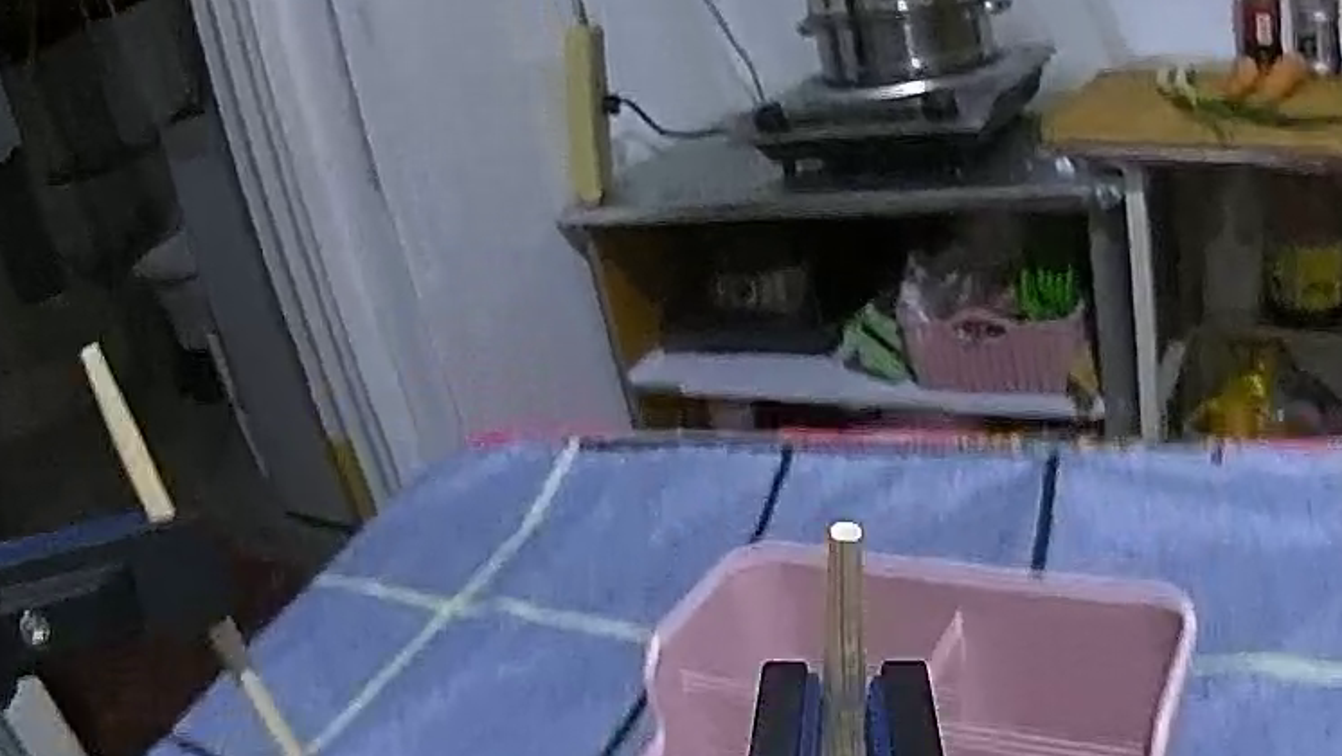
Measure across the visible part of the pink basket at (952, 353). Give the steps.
Real span ≈ 21.9 cm
Edge pixels: (905, 345), (1083, 352)
Span in pixels = √((1083 - 905)² + (352 - 345)²) = 178 px
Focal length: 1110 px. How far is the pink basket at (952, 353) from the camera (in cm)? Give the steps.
Depth = focal length · real span / span in pixels = 1110 · 21.9 / 178 = 136.6 cm
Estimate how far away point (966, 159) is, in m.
1.261
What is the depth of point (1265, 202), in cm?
138.8
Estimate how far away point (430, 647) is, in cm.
56.5
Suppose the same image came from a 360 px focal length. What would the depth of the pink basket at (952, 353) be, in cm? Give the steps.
Depth = focal length · real span / span in pixels = 360 · 21.9 / 178 = 44.3 cm
